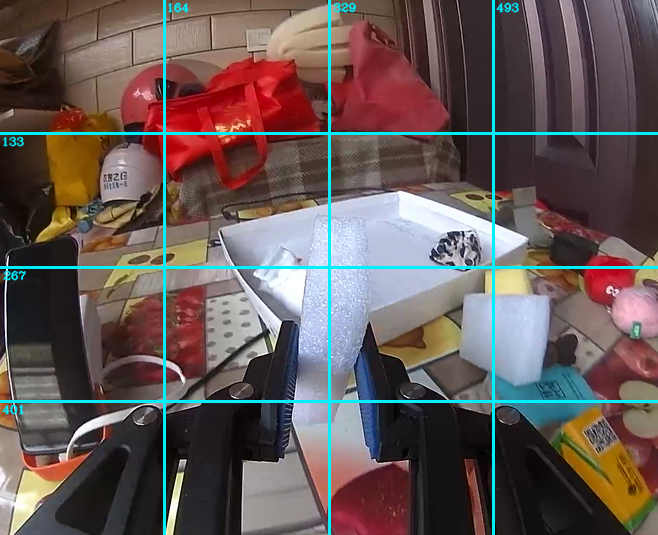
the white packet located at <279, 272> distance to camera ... 0.289 m
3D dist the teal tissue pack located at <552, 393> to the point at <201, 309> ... 0.313 m
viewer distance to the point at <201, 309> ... 0.307 m
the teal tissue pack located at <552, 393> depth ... 0.145 m
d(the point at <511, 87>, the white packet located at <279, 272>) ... 0.922 m
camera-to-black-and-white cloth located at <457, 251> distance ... 0.330 m
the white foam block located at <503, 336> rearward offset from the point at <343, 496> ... 0.027 m
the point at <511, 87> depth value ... 0.733 m
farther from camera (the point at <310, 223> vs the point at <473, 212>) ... the point at <473, 212>
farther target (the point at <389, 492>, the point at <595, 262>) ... the point at <595, 262>
